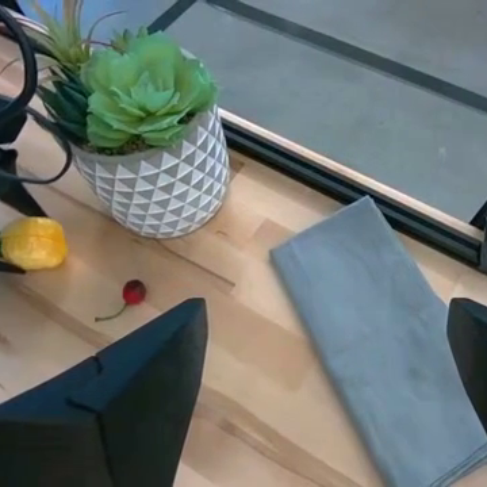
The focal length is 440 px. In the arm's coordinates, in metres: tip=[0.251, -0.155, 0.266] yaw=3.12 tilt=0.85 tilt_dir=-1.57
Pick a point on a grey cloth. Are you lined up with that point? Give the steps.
Grey cloth: pixel (368, 303)
Going straight down, the gripper lands at: (321, 426)
Offset right in the image ≈ 0.044 m
Offset up in the image ≈ 0.102 m
Image right, in the arm's axes = (cos(yaw), sin(yaw)) = (cos(3.12), sin(3.12)) = (-1.000, 0.022)
Image up, in the arm's axes = (-sin(yaw), cos(yaw)) = (-0.022, -1.000)
Move = offset right × image right + offset up × image up = 0.044 × (-1.000, 0.022) + 0.102 × (-0.022, -1.000) = (-0.046, -0.101) m
New position = tip + move = (0.251, -0.155) + (-0.046, -0.101) = (0.205, -0.256) m
Distance to move = √((-0.046)² + (-0.101)²) = 0.111 m
Lined up (within 0.02 m)? 0.111 ≥ 0.02, so no
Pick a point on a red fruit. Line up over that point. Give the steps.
Red fruit: pixel (133, 288)
Going straight down, the gripper lands at: (321, 426)
Offset right in the image ≈ -0.165 m
Offset up in the image ≈ 0.112 m
Image right, in the arm's axes = (cos(yaw), sin(yaw)) = (cos(3.12), sin(3.12)) = (-1.000, 0.022)
Image up, in the arm's axes = (-sin(yaw), cos(yaw)) = (-0.022, -1.000)
Move = offset right × image right + offset up × image up = -0.165 × (-1.000, 0.022) + 0.112 × (-0.022, -1.000) = (0.163, -0.116) m
New position = tip + move = (0.251, -0.155) + (0.163, -0.116) = (0.414, -0.271) m
Distance to move = √(0.163² + (-0.116)²) = 0.200 m
Lined up to begin with (within 0.02 m)? 0.200 ≥ 0.02, so no
